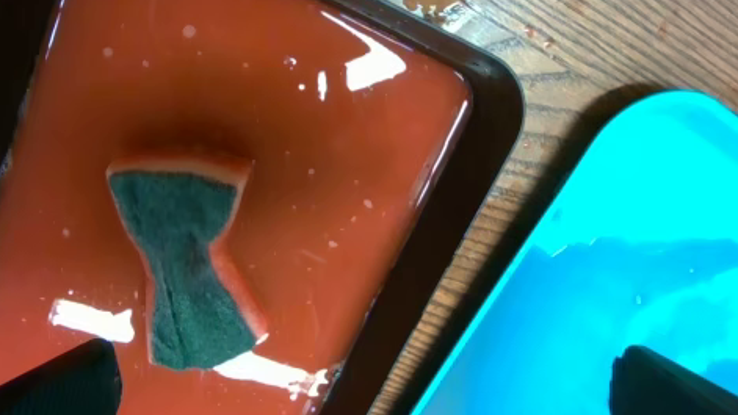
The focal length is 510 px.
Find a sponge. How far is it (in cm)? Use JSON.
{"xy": [179, 188], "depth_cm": 19.2}
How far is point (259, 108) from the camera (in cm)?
21.7
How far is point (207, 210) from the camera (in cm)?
19.7
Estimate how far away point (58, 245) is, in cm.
21.8
